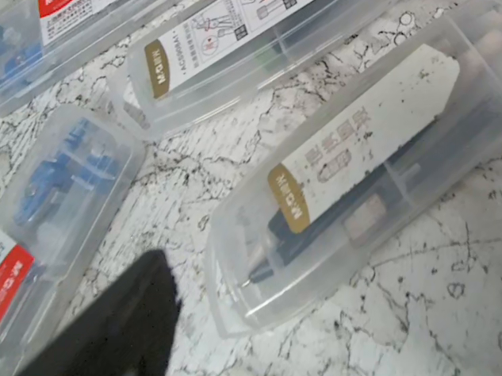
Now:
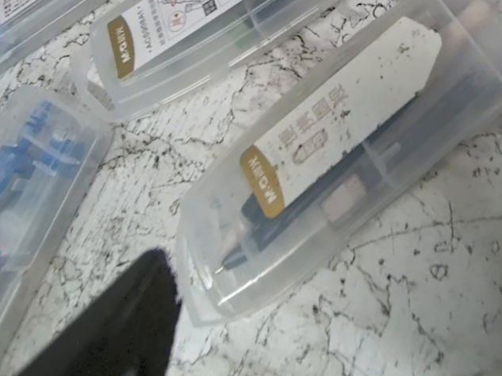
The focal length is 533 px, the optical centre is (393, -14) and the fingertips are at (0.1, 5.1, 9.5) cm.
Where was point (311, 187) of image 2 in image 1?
[334, 205]
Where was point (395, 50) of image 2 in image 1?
[415, 75]
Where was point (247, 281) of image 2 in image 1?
[271, 295]
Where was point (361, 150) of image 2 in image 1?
[382, 170]
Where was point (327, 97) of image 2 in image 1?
[350, 120]
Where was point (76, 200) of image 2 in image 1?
[110, 214]
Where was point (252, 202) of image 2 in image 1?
[279, 218]
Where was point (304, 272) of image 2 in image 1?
[326, 288]
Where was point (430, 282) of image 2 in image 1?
[448, 301]
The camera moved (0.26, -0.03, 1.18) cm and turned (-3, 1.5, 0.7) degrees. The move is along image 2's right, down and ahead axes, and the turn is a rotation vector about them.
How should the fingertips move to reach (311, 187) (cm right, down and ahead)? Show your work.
Match in image 1: (334, 205)
Lens distortion: small
Corrected for the turn = (334, 205) rotated by (3, -1.5, -0.7) degrees = (324, 174)
Disparity in x = 324 - 311 = 13 px
Pixels from centre = 324 - 393 = -69 px
Depth = (focal length * move right - pixels from centre * move ahead) / disparity = (533 * 0.26 - (-69) * 1.18) / 13 = (138.58 - (-81.42)) / 13 = 220 / 13 = 16.9 cm
Right of the camera ≈ -2.6 cm
Down from the camera ≈ 6.0 cm
Offset = (right, down, depth) - fingertips = (-2.6, 6.0, 16.9) - (0.1, 5.1, 9.5) = (-2.7, 0.9, 7.4) cm
Is that point where the fingertips would close? no
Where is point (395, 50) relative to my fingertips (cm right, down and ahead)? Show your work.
Match in image 1: (415, 75)
Lens distortion: small
Corrected for the turn = (415, 75) rotated by (3, -1.5, -0.7) degrees = (402, 46)
Disparity in x = 402 - 395 = 7 px, too small to triangulate
Estimated depth ≈ 17.2 cm
Right of the camera ≈ 0.1 cm
Down from the camera ≈ 1.9 cm
Offset = (right, down, depth) - fingertips = (0.1, 1.9, 17.2) - (0.1, 5.1, 9.5) = (0.0, -3.2, 7.7) cm
Is that point where the fingertips would close? no
